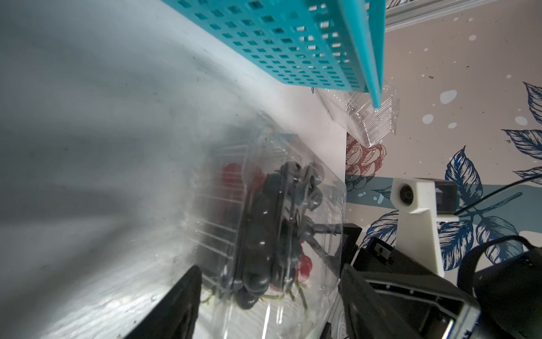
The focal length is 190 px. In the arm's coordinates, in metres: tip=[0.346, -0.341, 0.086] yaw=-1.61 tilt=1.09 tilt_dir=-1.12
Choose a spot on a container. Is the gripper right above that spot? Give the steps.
Container: at (367, 121)
Where the gripper would land: (184, 243)
Gap right in the picture ≈ 0.250 m
Gap up in the picture ≈ 0.106 m
Picture right, in the arm's axes = (cos(yaw), sin(yaw)) = (cos(-1.61), sin(-1.61)) = (-0.039, -0.999)
Picture up, in the arm's axes = (-sin(yaw), cos(yaw)) = (0.999, -0.039)
Move = gap right * picture right + gap up * picture up = 0.250 * (-0.039, -0.999) + 0.106 * (0.999, -0.039) = (0.096, -0.254) m
New position = tip + move = (0.346, -0.341) + (0.096, -0.254) = (0.442, -0.595) m
Distance to move = sqrt(0.096^2 + (-0.254)^2) = 0.272 m
Lined up (within 0.02 m)? 0.272 >= 0.02, so no
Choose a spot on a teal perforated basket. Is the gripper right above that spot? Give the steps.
Teal perforated basket: at (315, 43)
Where the gripper would land: (184, 243)
Gap right in the picture ≈ 0.032 m
Gap up in the picture ≈ 0.117 m
Picture right, in the arm's axes = (cos(yaw), sin(yaw)) = (cos(-1.61), sin(-1.61)) = (-0.039, -0.999)
Picture up, in the arm's axes = (-sin(yaw), cos(yaw)) = (0.999, -0.039)
Move = gap right * picture right + gap up * picture up = 0.032 * (-0.039, -0.999) + 0.117 * (0.999, -0.039) = (0.116, -0.037) m
New position = tip + move = (0.346, -0.341) + (0.116, -0.037) = (0.462, -0.378) m
Distance to move = sqrt(0.116^2 + (-0.037)^2) = 0.122 m
Lined up (within 0.02 m)? 0.122 >= 0.02, so no
